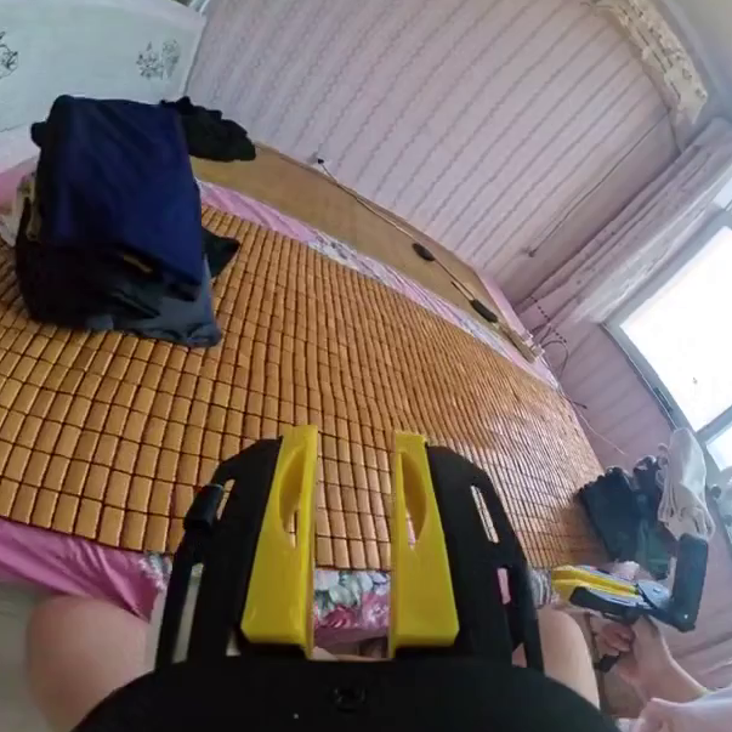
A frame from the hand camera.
Subtracting the depth of the spot at (64, 493) from that of the spot at (208, 135) gives 965mm.
Measured from the camera, the spot at (578, 514) is 889mm away.
Along the camera's viewing axis, the spot at (495, 459) is 791mm out.
Given the spot at (643, 475) and the spot at (658, 387), the farther one from the lens is the spot at (658, 387).
The image puts the spot at (527, 436) at a depth of 1015mm.
The spot at (578, 514) and the spot at (208, 135) sit about 2013mm from each other.
